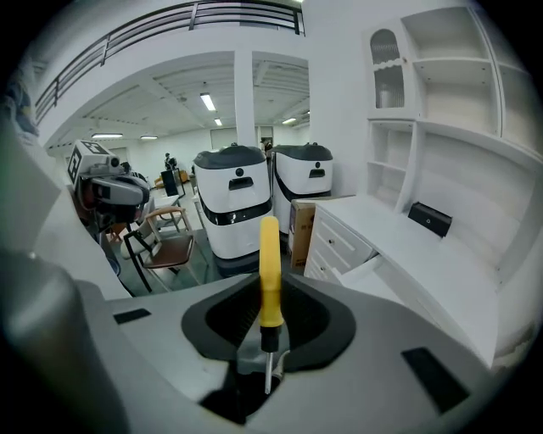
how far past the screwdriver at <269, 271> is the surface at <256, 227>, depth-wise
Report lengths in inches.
Approximately 35.0 inches.
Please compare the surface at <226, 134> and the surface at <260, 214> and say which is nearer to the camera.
The surface at <260, 214>.
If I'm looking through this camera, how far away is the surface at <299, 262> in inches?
Approximately 44.2 inches.
